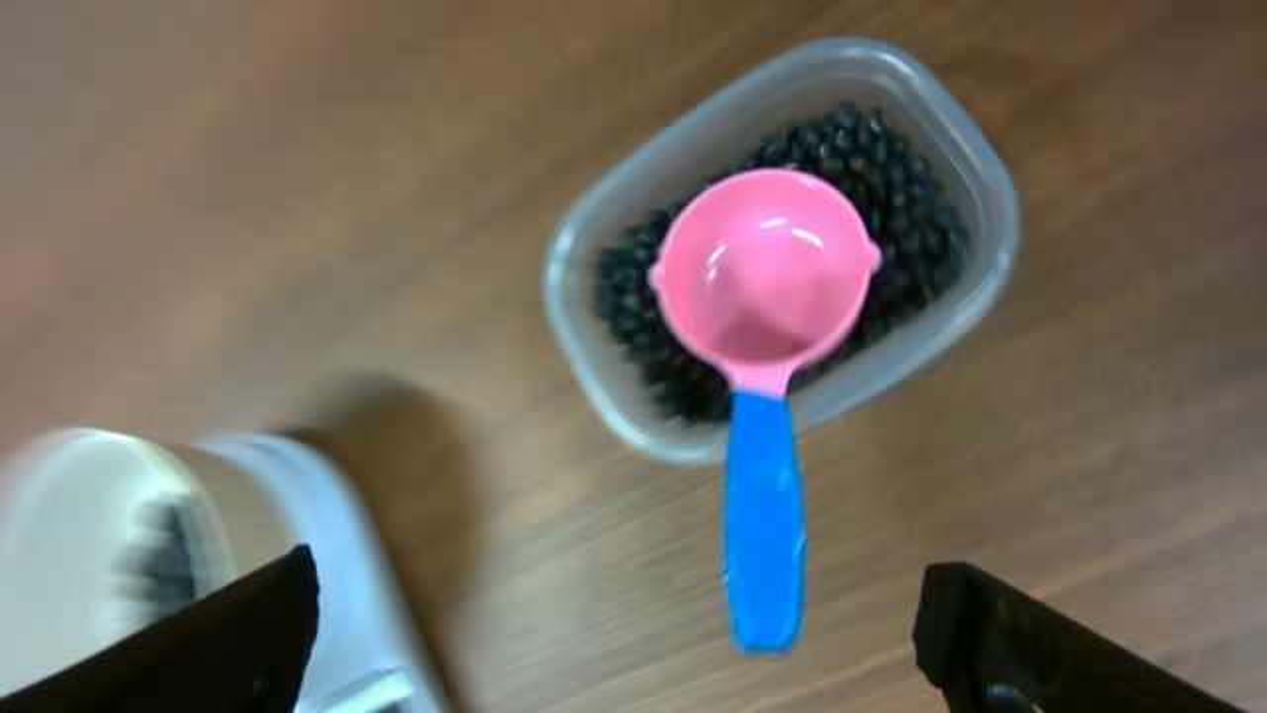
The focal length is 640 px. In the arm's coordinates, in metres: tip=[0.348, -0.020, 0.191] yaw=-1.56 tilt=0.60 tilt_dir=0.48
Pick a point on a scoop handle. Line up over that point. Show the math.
Scoop handle: pixel (763, 472)
Where the gripper would land: (741, 498)
Error right in the picture ~ 0.007 m
Error up in the picture ~ 0.008 m
Picture right, in the arm's axes = (cos(yaw), sin(yaw)) = (cos(-1.56), sin(-1.56)) = (0.011, -1.000)
Picture up, in the arm's axes = (-sin(yaw), cos(yaw)) = (1.000, 0.011)
Move = error right * picture right + error up * picture up = 0.007 * (0.011, -1.000) + 0.008 * (1.000, 0.011) = (0.008, -0.007) m
Target = tip + move = (0.348, -0.020) + (0.008, -0.007) = (0.356, -0.027) m
Distance to move = sqrt(0.008**2 + (-0.007)**2) = 0.011 m
Lined up already (within 0.02 m)? 0.011 < 0.02, so yes
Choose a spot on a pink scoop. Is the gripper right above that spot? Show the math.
Pink scoop: pixel (767, 264)
Where the gripper would land: (741, 498)
Error right in the picture ~ 0.007 m
Error up in the picture ~ 0.086 m
Picture right, in the arm's axes = (cos(yaw), sin(yaw)) = (cos(-1.56), sin(-1.56)) = (0.011, -1.000)
Picture up, in the arm's axes = (-sin(yaw), cos(yaw)) = (1.000, 0.011)
Move = error right * picture right + error up * picture up = 0.007 * (0.011, -1.000) + 0.086 * (1.000, 0.011) = (0.086, -0.006) m
Target = tip + move = (0.348, -0.020) + (0.086, -0.006) = (0.434, -0.026) m
Distance to move = sqrt(0.086**2 + (-0.006)**2) = 0.086 m
Lined up (within 0.02 m)? 0.086 >= 0.02, so no
